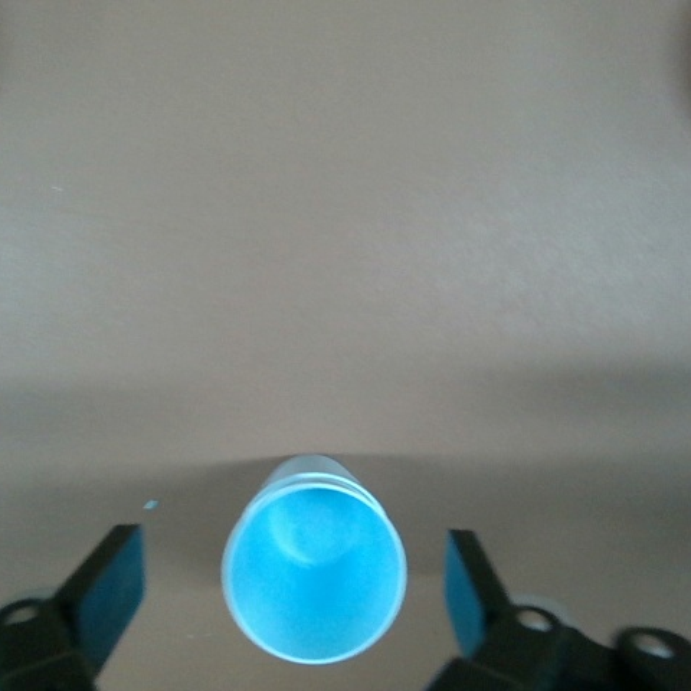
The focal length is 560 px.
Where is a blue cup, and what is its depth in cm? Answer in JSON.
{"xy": [314, 557], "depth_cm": 33.9}
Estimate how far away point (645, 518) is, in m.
0.361
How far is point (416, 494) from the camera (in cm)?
35.3
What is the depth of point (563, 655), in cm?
10.0
